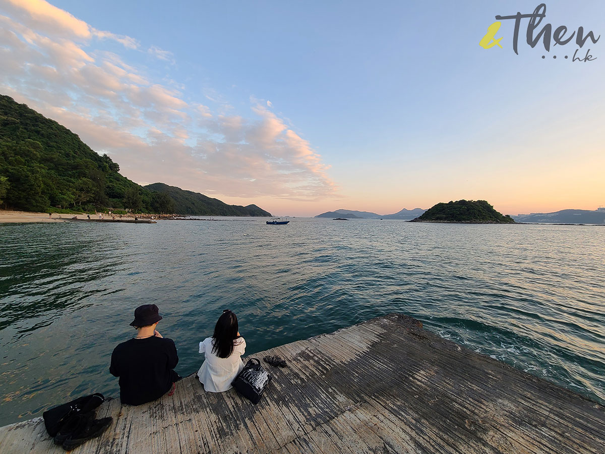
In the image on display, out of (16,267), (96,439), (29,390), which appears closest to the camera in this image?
(96,439)

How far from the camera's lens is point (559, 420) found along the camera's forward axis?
4.10 m

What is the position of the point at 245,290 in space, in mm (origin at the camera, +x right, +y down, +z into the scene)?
(-3637, 4053, 13828)

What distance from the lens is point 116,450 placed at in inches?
129

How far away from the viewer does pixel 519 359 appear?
7539mm

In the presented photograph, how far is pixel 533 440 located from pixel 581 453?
60cm

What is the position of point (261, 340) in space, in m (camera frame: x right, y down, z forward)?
(-1.62, 4.45, 8.55)

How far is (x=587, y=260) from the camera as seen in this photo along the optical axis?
2627 centimetres

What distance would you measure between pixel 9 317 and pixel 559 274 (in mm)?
36081

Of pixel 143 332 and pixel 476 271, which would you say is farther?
pixel 476 271

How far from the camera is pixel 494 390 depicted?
4.89 m

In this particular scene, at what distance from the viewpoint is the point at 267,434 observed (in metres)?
3.69

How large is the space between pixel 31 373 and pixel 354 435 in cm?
924

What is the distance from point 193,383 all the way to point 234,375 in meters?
1.02

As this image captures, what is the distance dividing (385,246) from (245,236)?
1125 inches

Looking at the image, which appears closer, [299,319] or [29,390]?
[29,390]

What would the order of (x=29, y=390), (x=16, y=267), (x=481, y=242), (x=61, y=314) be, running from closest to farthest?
(x=29, y=390) < (x=61, y=314) < (x=16, y=267) < (x=481, y=242)

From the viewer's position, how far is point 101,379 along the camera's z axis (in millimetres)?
6266

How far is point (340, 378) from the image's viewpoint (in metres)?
5.21

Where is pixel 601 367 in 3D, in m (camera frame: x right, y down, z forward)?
(9.94, 4.67, 7.24)

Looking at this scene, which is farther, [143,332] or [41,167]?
[41,167]

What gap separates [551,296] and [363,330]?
14448 millimetres

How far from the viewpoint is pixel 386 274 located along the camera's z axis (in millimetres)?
18109
